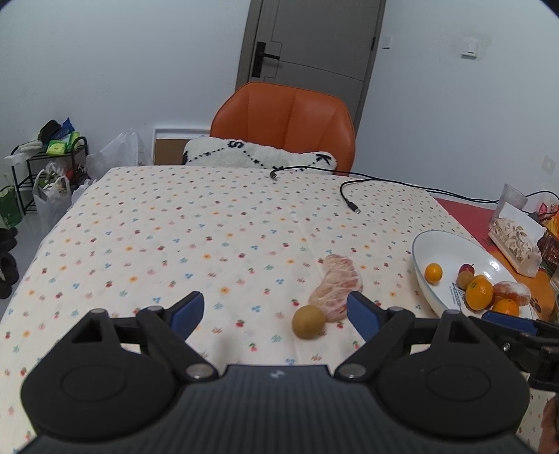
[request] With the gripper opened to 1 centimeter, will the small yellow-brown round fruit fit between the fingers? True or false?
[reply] False
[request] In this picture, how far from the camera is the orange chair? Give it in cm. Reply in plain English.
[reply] Maybe 84.0 centimeters.
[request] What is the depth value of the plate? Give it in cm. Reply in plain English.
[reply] The plate sits about 32.2 centimeters away.
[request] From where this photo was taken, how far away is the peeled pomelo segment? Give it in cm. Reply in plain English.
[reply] 23.4 centimeters or so.
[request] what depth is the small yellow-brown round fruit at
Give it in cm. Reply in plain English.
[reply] 19.7 centimeters or so.
